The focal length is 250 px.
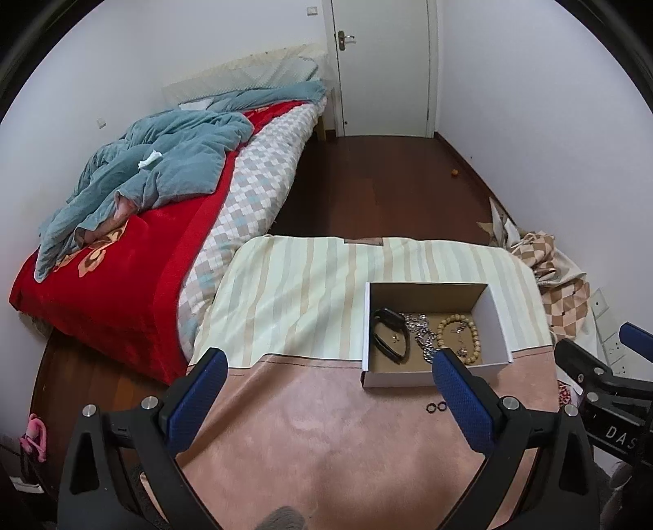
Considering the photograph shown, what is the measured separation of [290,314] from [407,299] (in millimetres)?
173

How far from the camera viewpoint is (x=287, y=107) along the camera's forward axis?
47.35 inches

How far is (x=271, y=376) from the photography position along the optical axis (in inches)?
11.84

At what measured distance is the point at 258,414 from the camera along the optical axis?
0.28 m

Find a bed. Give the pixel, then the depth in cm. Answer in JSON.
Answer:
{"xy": [135, 261], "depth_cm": 41.0}

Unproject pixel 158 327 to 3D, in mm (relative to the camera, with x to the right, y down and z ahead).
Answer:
(-297, 89, 358)

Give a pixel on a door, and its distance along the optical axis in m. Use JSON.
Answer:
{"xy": [383, 65], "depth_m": 1.501}

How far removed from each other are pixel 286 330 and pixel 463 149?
1.88 m

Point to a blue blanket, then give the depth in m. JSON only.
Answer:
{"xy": [163, 162], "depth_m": 0.567}

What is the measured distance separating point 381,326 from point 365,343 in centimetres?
9.4

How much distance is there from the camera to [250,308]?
0.39m

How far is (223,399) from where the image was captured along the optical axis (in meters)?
0.27

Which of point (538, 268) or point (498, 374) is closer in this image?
point (498, 374)

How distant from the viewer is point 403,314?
1.171 ft

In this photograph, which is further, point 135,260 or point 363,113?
point 363,113

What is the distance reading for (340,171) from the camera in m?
1.60

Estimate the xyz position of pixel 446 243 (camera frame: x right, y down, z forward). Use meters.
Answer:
(0.231, -0.065, 0.448)

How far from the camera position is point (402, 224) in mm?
1197

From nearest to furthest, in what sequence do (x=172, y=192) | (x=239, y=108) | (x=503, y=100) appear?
(x=172, y=192)
(x=503, y=100)
(x=239, y=108)

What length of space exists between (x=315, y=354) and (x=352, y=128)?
2.26 metres
